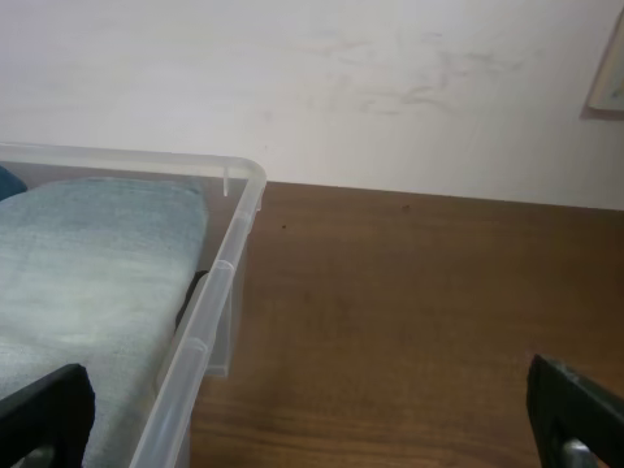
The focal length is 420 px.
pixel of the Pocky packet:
not in the image
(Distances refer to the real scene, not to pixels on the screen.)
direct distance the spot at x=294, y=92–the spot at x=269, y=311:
0.324 metres
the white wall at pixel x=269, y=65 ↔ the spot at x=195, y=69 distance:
0.100 metres
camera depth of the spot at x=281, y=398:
0.298 metres
